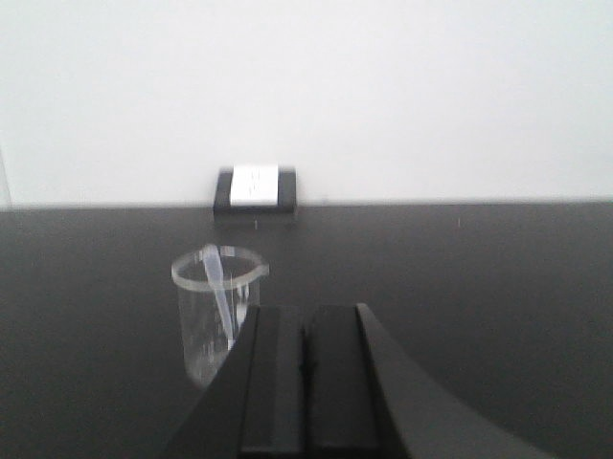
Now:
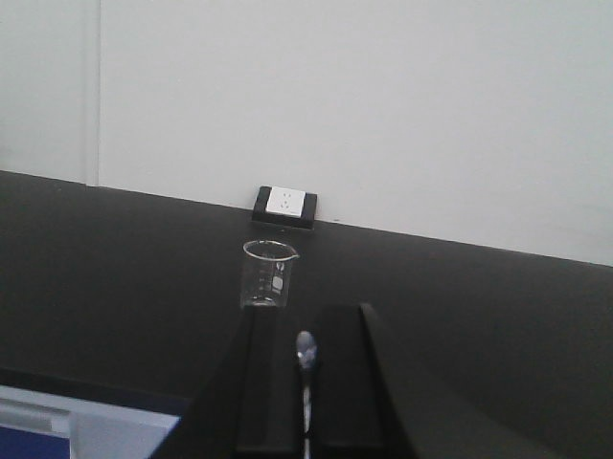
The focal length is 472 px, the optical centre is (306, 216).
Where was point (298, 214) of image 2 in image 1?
[273, 199]
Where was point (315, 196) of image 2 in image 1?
[292, 171]
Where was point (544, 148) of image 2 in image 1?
[581, 60]
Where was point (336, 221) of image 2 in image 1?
[325, 198]
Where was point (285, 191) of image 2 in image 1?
[253, 172]
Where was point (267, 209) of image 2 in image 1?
[232, 200]
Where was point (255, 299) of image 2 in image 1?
[204, 351]
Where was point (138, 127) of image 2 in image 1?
[44, 119]
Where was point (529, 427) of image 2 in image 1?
out of view
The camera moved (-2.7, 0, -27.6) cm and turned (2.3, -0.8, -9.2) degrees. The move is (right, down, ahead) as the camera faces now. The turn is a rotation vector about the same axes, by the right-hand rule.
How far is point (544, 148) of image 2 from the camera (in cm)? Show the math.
In image 1: (581, 60)
Lens distortion: small
Corrected for the turn = (581, 60) rotated by (-2.3, 0.8, 9.2) degrees = (607, 126)
Disparity in x = 607 − 544 = 63 px
Pixels from centre = 607 − 306 = 301 px
Depth = (focal length × move right − pixels from centre × move ahead) ÷ disparity = (472 × (-2.7) − 301 × (-27.6)) ÷ 63 = (-1274.4 − (-8307.6)) ÷ 63 = 7033.2 ÷ 63 = 111.6 cm
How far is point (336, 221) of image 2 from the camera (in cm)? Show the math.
In image 1: (325, 198)
Lens distortion: small
Corrected for the turn = (325, 198) rotated by (-2.3, 0.8, 9.2) degrees = (333, 221)
Disparity in x = 333 − 336 = -3 px, too small to triangulate
Depth by eye ≈ 120.9 cm
